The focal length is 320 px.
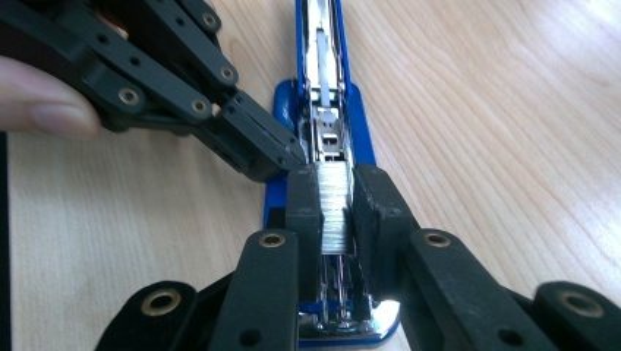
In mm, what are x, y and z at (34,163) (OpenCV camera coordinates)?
(-135, -6, 155)

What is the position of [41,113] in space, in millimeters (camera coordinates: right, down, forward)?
(-78, -18, 91)

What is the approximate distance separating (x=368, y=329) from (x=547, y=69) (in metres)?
0.22

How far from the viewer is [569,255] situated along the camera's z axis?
15.5 cm

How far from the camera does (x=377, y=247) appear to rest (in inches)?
2.87

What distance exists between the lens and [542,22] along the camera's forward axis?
0.787ft

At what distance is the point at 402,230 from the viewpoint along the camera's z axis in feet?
0.24

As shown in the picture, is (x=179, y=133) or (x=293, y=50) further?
(x=293, y=50)

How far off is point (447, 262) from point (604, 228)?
0.533 feet

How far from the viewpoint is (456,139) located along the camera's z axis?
0.18m

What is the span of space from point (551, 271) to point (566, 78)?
0.461ft

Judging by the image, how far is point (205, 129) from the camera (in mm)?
116

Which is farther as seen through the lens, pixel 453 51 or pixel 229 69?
pixel 453 51

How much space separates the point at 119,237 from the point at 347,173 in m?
0.11

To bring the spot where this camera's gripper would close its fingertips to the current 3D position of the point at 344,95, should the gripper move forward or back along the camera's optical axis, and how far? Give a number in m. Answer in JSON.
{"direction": "forward", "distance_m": 0.038}

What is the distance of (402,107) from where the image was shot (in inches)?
7.46

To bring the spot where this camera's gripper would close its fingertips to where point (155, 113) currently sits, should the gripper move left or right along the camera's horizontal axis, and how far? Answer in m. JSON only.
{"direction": "left", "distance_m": 0.060}

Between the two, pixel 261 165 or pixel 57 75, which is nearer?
pixel 57 75

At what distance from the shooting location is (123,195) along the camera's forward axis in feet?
0.49

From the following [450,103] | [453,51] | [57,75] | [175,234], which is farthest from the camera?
[453,51]

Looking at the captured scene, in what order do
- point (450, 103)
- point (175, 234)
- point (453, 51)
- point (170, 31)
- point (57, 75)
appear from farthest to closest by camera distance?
point (453, 51), point (450, 103), point (175, 234), point (170, 31), point (57, 75)

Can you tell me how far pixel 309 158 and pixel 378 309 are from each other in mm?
61

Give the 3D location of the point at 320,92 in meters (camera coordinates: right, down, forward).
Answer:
(0.005, -0.039, 0.149)

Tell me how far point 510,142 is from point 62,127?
0.21 meters

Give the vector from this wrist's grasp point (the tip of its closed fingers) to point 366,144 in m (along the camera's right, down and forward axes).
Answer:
(0.020, -0.022, 0.050)

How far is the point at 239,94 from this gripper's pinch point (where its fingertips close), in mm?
52

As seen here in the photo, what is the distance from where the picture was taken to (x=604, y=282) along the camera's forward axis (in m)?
0.15
